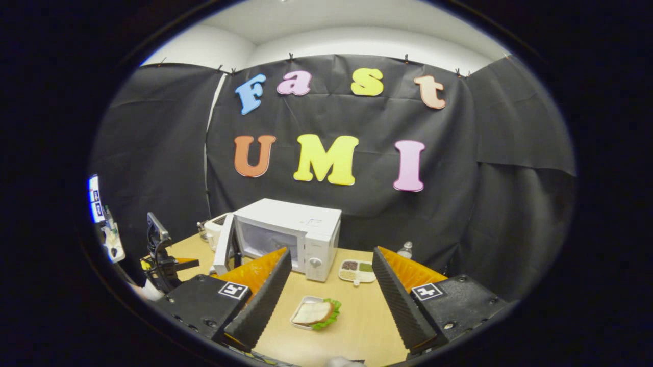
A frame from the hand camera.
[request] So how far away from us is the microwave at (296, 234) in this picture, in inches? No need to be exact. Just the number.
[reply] 21
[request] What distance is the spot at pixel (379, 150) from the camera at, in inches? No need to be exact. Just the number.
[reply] 33
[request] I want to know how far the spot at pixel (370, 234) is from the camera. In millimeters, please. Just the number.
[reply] 899
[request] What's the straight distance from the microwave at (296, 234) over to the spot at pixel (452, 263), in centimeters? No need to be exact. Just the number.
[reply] 107
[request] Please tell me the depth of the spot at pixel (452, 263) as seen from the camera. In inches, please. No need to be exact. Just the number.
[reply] 30
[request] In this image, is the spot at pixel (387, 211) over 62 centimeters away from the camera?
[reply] Yes.
